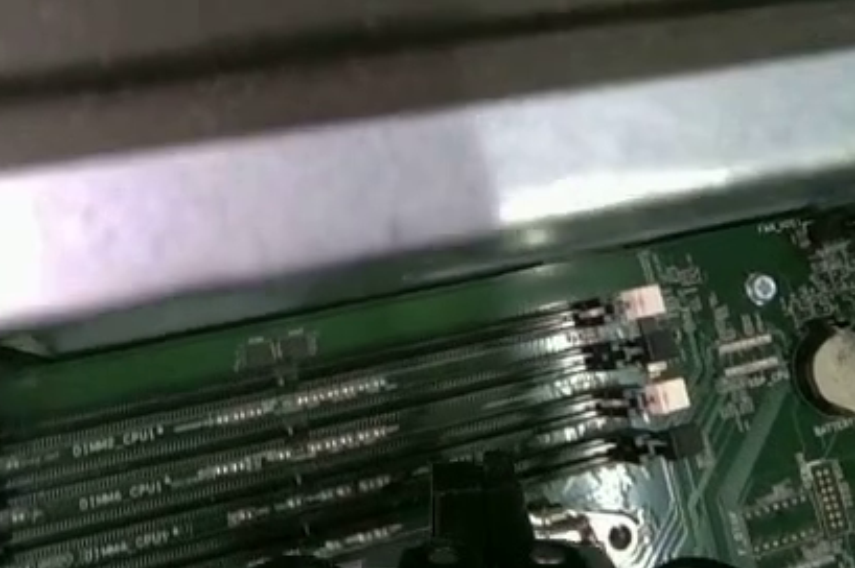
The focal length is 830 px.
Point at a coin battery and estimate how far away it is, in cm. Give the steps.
Position in the image: (847, 372)
Edge pixels: (831, 414), (850, 326)
Span in the image = sqrt((850 - 831)^2 + (414 - 326)^2) = 90 px
Physical span: about 2.2 cm
Distance from the camera = focal length * physical span / span in the image = 830 * 2.2 / 90 = 20.3 cm
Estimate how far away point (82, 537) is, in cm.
16.3
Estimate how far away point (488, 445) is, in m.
0.182
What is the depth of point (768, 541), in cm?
19.1
